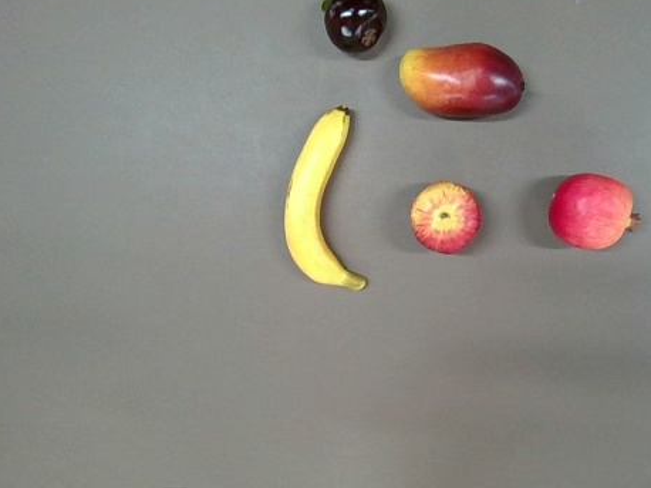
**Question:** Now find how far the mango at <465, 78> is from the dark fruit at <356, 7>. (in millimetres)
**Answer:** 124 millimetres

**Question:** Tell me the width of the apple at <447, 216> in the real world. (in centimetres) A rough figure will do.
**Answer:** 7 centimetres

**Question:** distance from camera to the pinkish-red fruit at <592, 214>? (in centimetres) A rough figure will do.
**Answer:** 52 centimetres

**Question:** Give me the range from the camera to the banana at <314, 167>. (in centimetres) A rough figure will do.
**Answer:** 57 centimetres

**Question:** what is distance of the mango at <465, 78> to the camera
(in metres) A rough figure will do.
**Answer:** 0.52 metres

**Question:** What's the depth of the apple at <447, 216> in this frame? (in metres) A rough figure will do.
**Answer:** 0.54 metres

